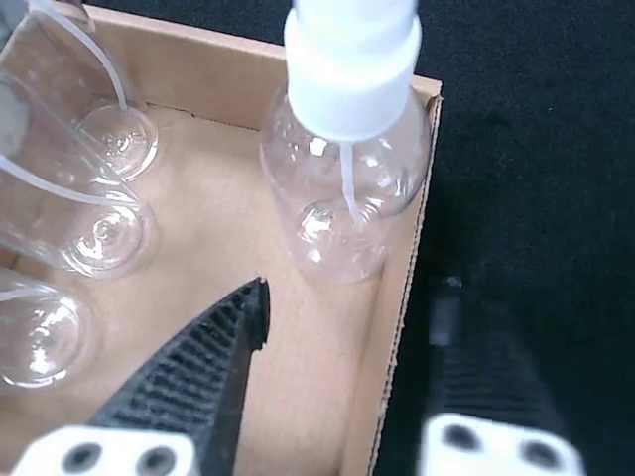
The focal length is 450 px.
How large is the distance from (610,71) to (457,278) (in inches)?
4.68

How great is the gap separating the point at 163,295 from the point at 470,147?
0.465ft

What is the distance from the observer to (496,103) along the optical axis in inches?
7.79

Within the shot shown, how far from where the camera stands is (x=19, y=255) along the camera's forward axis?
0.185 m

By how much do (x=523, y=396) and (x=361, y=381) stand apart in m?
0.084

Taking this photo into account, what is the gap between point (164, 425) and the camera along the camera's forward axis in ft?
0.266

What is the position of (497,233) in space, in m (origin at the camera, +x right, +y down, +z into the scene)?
(0.075, 0.001, 0.182)

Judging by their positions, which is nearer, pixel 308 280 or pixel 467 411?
pixel 467 411

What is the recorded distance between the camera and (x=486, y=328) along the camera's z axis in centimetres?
10.4

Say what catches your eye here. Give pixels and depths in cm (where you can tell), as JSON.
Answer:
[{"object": "cardboard box", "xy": [406, 268], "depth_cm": 13.6}, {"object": "capped bottle", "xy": [342, 198]}]

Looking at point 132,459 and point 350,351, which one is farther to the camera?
point 350,351

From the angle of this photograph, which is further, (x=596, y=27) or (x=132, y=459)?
(x=596, y=27)

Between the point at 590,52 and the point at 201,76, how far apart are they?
172mm

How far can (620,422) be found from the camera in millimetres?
161

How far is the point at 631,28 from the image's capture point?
20.6cm

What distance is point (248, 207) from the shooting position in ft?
0.621

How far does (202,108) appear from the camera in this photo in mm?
196

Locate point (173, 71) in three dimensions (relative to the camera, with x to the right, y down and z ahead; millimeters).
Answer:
(-55, -63, 179)
